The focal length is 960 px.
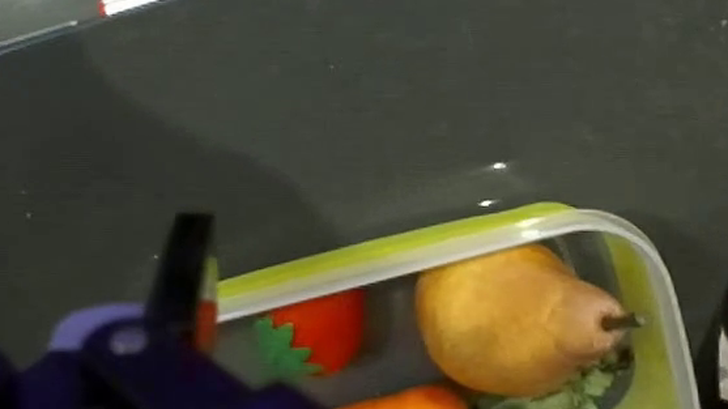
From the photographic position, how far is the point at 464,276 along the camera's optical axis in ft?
1.19

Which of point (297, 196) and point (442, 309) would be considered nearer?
point (442, 309)

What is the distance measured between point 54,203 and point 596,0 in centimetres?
24.9

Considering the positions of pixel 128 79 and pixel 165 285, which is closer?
pixel 165 285

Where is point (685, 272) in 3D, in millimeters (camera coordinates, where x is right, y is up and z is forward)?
(139, -29, 430)

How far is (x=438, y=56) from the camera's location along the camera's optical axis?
0.41 metres

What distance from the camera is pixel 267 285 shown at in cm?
38.3

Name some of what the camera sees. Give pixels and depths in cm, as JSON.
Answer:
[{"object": "pear", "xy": [503, 320], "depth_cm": 34.5}, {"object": "yellow tub", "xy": [663, 343], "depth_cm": 37.5}]

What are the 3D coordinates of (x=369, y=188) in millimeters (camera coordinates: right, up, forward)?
(2, 7, 417)

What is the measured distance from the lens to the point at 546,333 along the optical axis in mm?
331

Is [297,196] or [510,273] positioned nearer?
[510,273]

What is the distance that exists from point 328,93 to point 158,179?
0.08m

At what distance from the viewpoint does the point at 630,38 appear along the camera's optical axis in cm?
41.0

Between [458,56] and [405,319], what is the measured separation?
117mm

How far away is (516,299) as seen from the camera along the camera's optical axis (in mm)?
345

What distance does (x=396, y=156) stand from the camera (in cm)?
41.5

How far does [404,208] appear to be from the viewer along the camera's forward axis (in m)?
0.42

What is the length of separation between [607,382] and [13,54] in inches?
11.33
